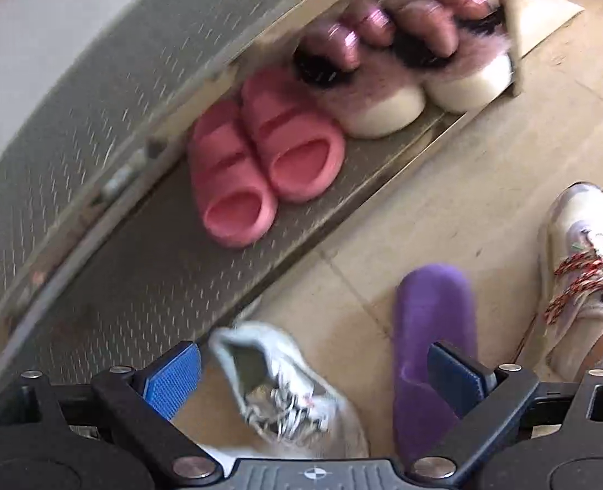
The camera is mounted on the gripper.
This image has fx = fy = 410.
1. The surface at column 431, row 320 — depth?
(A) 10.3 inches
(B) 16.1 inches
B
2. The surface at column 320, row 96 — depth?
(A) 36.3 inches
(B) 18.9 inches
B
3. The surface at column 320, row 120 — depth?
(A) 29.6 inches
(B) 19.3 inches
B
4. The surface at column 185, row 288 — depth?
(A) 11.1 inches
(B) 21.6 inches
B
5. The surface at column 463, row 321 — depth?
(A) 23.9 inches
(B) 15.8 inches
B
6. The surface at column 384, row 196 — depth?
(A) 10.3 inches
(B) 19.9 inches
B
